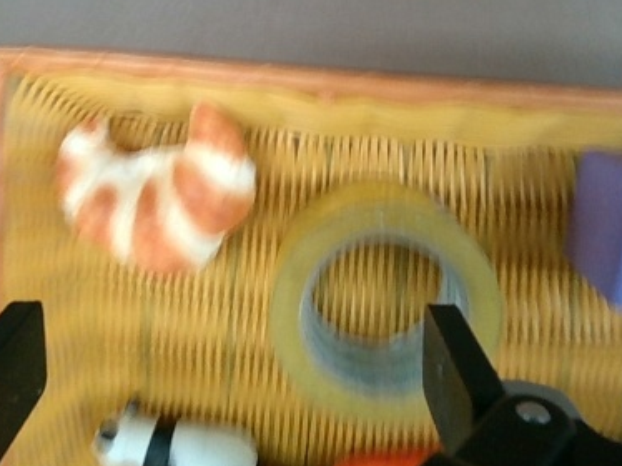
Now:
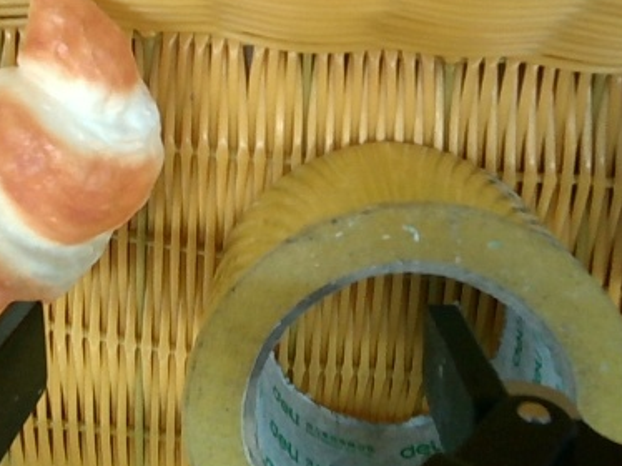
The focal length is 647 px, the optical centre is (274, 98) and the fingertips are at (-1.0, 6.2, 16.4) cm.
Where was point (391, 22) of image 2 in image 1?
[373, 122]
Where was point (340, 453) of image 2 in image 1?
[352, 349]
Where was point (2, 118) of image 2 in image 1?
[180, 174]
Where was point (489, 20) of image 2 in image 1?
[421, 124]
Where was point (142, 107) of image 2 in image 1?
[247, 168]
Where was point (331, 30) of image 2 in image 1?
[342, 126]
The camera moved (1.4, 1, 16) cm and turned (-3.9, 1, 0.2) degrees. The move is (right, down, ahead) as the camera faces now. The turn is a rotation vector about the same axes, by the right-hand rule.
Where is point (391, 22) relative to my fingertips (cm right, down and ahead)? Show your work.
Match in image 1: (373, 122)
Lens distortion: small
With the camera's turn undone = (373, 122) rotated by (3.9, -1, -0.2) degrees = (361, 78)
Shift in y = 78 - 22 = 56 px
Pixels from centre = 78 - 98 = -20 px
Depth = (focal length * move down - pixels from centre * move ahead) / shift = (647 * 1 - (-20) * 16) / 56 = (647 - (-320)) / 56 = 967 / 56 = 17.3 cm
Right of the camera = (x - centre x) * depth / focal length = (391 - 274) * 17.3 / 647 = 3.1 cm
Down from the camera = (y - centre y) * depth / focal length = (22 - 98) * 17.3 / 647 = -2.0 cm
Offset = (right, down, depth) - fingertips = (3.1, -2.0, 17.3) - (-1.0, 6.2, 16.4) = (4.1, -8.2, 0.9) cm
Is that point where the fingertips would close? no
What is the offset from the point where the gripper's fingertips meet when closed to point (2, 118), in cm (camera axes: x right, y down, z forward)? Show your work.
Match in image 1: (180, 174)
Lens distortion: small
With the camera's turn undone = (180, 174) rotated by (3.9, -1, -0.2) degrees = (169, 130)
Shift in x = 169 - 2 = 167 px
Pixels from centre = 169 - 274 = -105 px
Depth = (focal length * move right - pixels from centre * move ahead) / shift = (647 * 1.4 - (-105) * 16) / 167 = (905.8 - (-1680)) / 167 = 2585.8 / 167 = 15.5 cm
Right of the camera = (x - centre x) * depth / focal length = (2 - 274) * 15.5 / 647 = -6.5 cm
Down from the camera = (y - centre y) * depth / focal length = (118 - 98) * 15.5 / 647 = 0.5 cm
Offset = (right, down, depth) - fingertips = (-6.5, 0.5, 15.5) - (-1.0, 6.2, 16.4) = (-5.5, -5.7, -0.9) cm
Is that point where the fingertips would close? no
